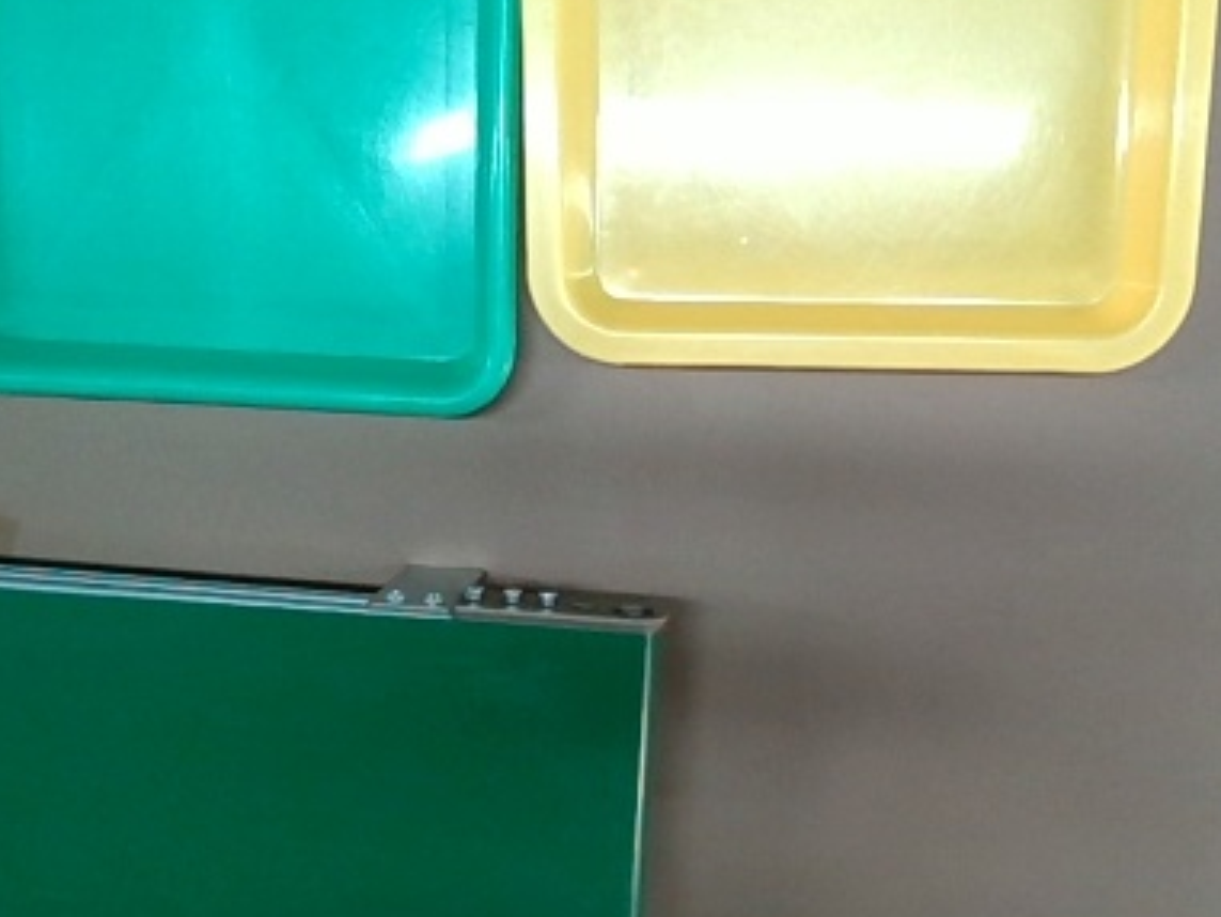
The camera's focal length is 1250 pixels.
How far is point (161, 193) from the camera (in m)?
0.515
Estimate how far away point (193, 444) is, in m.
0.535
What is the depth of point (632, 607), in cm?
54.6
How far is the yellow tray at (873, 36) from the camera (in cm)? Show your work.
True span ≈ 26.4 cm
Edges: (527, 60), (1212, 60)
Span in the image = 1212 − 527 = 685 px
Depth = focal length × true span / span in the image = 1250 × 26.4 / 685 = 48.2 cm
